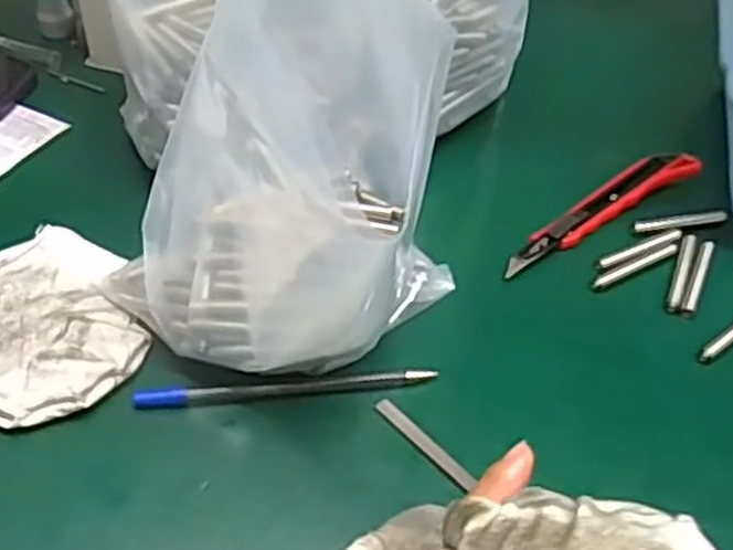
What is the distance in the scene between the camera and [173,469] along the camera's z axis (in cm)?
39.0

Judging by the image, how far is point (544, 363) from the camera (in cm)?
44.7

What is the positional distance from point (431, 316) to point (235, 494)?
14.0cm

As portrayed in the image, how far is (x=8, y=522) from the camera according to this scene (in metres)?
0.37

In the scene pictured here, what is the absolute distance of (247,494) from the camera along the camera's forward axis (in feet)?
1.26

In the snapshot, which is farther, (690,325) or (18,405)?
(690,325)

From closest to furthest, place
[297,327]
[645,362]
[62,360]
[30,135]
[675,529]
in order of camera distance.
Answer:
[675,529] → [297,327] → [62,360] → [645,362] → [30,135]

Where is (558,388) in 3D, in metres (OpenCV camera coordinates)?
(0.095, 0.056, 0.438)

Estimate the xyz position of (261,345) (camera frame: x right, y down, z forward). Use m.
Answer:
(-0.046, 0.030, 0.379)

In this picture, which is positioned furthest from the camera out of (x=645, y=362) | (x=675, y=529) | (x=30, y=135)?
(x=30, y=135)

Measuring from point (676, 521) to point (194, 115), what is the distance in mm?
214

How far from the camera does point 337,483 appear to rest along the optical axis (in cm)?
39.0

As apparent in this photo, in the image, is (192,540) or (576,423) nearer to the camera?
(192,540)

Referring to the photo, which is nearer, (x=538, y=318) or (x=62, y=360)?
(x=62, y=360)

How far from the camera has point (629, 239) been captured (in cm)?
50.6

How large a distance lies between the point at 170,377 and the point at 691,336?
0.875 ft

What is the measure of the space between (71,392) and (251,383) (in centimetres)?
8.3

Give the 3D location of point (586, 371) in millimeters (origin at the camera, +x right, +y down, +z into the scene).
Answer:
(111, 49, 445)

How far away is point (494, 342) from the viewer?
0.45 m

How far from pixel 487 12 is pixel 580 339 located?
7.76 inches

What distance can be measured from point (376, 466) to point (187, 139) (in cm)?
16.6

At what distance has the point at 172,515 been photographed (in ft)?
1.23

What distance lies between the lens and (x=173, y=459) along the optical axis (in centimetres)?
39.4
